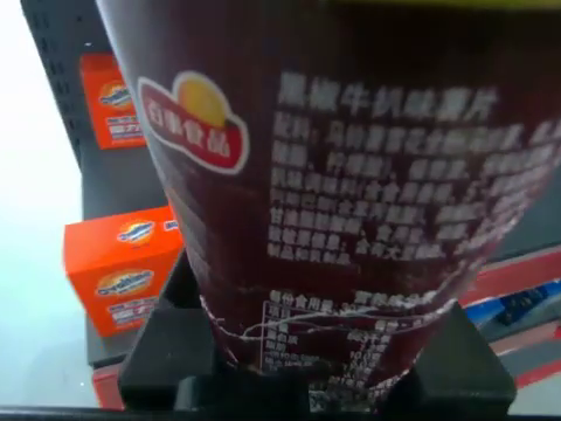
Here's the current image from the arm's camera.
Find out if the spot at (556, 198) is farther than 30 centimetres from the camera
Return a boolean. true
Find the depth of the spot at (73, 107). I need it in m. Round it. 0.43 metres
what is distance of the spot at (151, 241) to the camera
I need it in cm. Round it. 26 centimetres
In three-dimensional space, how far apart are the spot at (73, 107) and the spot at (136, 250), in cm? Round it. 28 centimetres
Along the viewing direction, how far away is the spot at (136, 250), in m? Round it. 0.25 metres
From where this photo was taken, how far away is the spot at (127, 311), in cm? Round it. 29 centimetres
